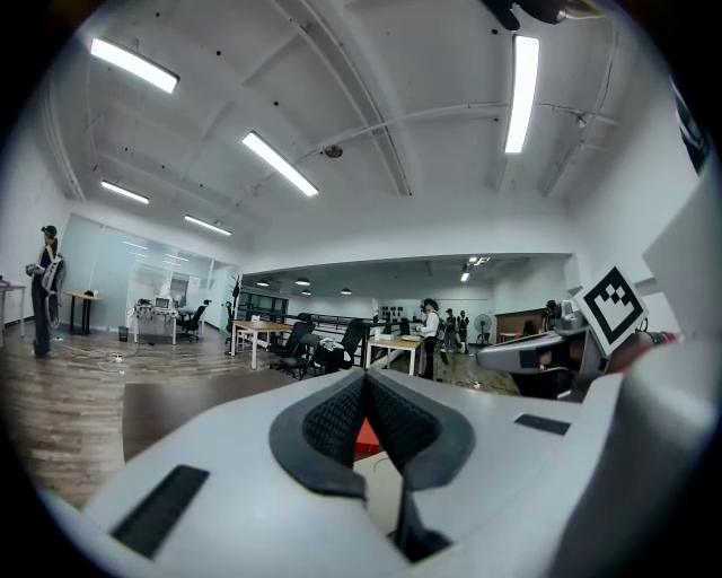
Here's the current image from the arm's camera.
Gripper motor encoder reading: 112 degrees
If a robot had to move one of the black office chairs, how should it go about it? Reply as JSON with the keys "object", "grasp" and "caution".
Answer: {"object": "black office chair", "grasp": "hold the top of the backrest firmly", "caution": "push it slowly, since it may roll or swivel, and keep clear of people and tables"}
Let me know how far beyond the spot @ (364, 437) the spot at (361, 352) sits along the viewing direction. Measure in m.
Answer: 2.34 metres
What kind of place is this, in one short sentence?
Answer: It is a large indoor office or workshop space with white walls and long ceiling lights.
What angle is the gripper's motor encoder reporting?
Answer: 112 degrees
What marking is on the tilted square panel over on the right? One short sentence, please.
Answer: It has a black-and-white blocky pattern, like a fiducial marker.
